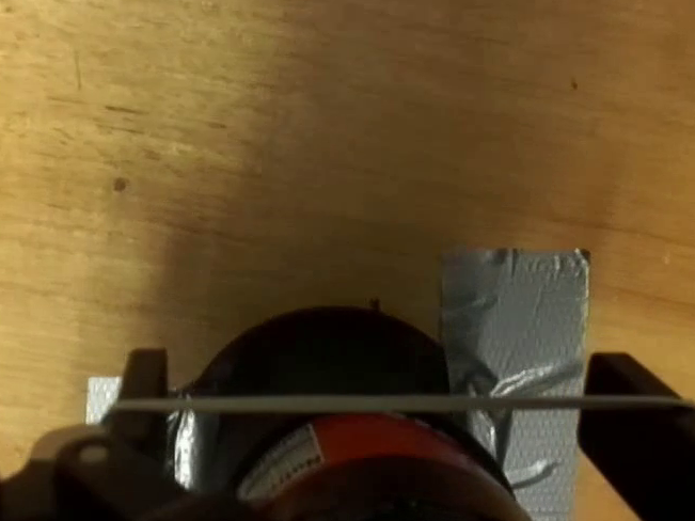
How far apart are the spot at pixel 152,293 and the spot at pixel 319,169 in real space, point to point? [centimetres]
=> 6.8 cm
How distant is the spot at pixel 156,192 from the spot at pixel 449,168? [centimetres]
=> 9.5 cm
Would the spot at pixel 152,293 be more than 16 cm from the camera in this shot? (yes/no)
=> yes
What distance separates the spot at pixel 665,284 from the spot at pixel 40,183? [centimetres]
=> 20.7 cm
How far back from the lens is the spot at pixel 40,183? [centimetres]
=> 24.1 cm
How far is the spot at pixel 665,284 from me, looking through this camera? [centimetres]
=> 27.5 cm
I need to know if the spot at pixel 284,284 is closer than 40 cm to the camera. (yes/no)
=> yes
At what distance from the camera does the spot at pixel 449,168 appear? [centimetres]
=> 26.1 cm
